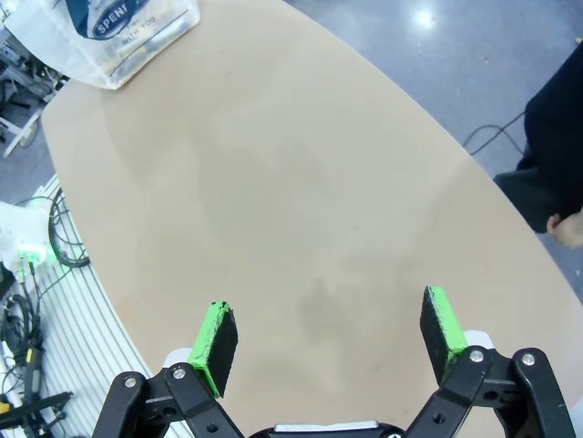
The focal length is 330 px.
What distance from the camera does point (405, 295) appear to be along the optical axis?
17.13 inches

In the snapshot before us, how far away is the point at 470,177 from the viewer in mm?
453

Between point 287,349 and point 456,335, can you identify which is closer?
point 456,335

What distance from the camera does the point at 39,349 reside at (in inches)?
24.67

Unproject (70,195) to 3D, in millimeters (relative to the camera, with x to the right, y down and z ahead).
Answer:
(-442, -59, 556)

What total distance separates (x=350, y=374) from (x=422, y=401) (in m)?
0.115

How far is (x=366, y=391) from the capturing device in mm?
416

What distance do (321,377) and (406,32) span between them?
5.726 ft

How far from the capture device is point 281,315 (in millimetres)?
455

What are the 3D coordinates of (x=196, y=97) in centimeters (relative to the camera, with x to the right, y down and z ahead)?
(-17.4, -23.3, 55.4)

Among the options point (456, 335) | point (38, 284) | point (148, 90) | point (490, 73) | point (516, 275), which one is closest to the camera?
point (456, 335)

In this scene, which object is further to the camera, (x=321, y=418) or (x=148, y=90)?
(x=148, y=90)

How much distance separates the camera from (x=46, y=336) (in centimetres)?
64.8

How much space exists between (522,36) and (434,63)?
72.7cm

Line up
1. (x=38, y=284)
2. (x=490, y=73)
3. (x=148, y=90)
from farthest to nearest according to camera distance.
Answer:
(x=490, y=73), (x=38, y=284), (x=148, y=90)

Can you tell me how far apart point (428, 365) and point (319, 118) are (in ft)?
1.341

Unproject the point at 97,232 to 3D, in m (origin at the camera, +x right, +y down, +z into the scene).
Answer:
(-0.355, 0.012, 0.529)

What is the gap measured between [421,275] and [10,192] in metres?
2.153

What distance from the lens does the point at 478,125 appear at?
136.4 centimetres

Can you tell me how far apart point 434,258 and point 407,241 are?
4.7 centimetres

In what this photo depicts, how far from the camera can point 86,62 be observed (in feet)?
1.614

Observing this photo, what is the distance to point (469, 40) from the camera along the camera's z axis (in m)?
1.446

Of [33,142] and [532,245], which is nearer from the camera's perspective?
[532,245]
